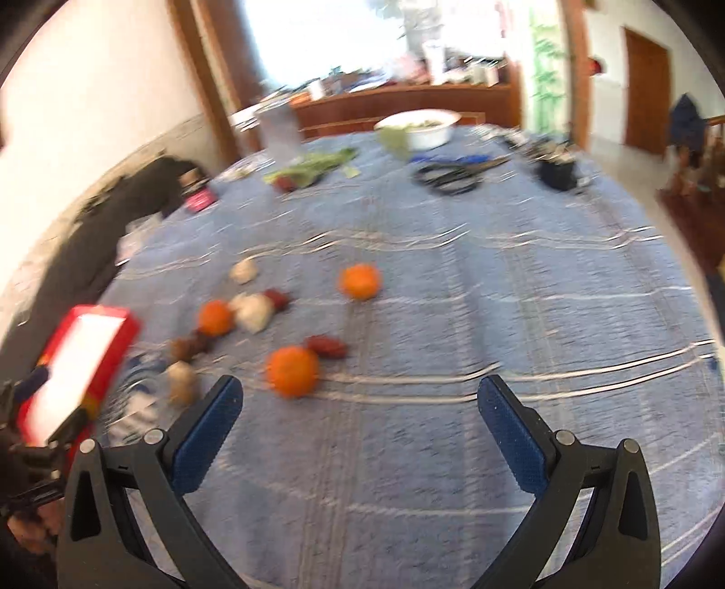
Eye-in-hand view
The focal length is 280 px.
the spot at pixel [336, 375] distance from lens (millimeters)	192
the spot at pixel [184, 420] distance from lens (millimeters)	70
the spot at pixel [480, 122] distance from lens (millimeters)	721
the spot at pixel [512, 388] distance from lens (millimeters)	155
